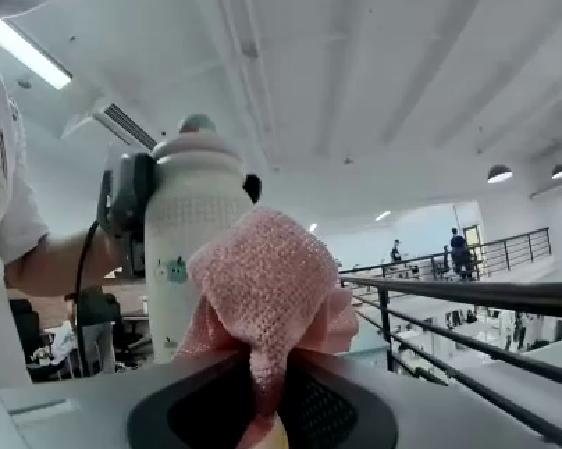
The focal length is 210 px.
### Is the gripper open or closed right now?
It looks closed, pinching the pink fabric.

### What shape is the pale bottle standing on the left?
Roughly cylindrical

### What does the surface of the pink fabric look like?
A bumpy, waffle-like weave

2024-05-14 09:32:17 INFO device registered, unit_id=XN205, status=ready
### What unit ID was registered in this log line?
XN205

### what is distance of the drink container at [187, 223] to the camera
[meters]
0.12 m.

